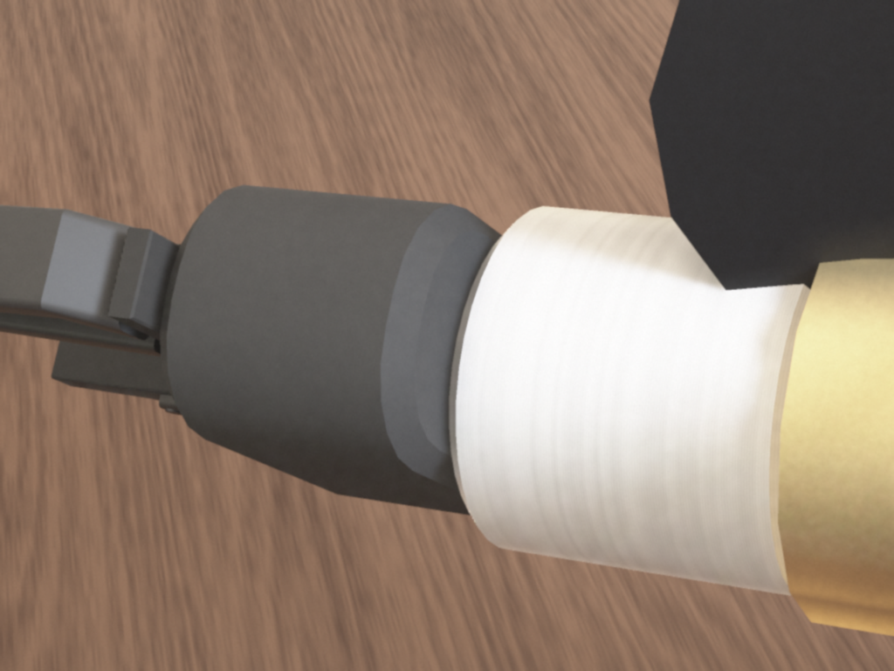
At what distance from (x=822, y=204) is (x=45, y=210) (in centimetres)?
15.1

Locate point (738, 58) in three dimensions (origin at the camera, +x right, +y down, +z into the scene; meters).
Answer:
(0.051, -0.048, 0.400)

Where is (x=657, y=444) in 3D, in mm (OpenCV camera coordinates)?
(39, 20, 419)

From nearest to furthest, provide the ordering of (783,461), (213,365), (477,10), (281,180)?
1. (783,461)
2. (213,365)
3. (281,180)
4. (477,10)

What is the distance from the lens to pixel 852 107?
39.9cm

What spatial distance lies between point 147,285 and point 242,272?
2.0cm

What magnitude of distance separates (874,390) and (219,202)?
0.447ft

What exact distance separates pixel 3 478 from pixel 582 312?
17.54 inches

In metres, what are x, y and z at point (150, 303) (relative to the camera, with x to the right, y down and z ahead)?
(-0.058, -0.006, 0.447)

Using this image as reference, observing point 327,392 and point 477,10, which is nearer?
point 327,392

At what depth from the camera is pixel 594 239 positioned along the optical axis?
441 millimetres

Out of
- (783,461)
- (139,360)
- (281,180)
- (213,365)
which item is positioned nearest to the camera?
(783,461)

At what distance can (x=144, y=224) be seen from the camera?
3.334ft

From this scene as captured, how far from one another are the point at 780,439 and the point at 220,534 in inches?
16.53

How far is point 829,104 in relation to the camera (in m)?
0.40

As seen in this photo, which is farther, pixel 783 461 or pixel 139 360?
pixel 139 360

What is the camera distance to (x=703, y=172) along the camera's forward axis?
41.1 centimetres

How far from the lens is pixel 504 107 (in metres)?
1.13

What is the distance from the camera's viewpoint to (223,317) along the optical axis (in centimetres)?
43.9

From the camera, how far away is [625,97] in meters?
1.14

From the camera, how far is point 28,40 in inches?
47.76

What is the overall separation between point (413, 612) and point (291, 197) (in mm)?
329

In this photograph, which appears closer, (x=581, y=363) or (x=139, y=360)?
(x=581, y=363)
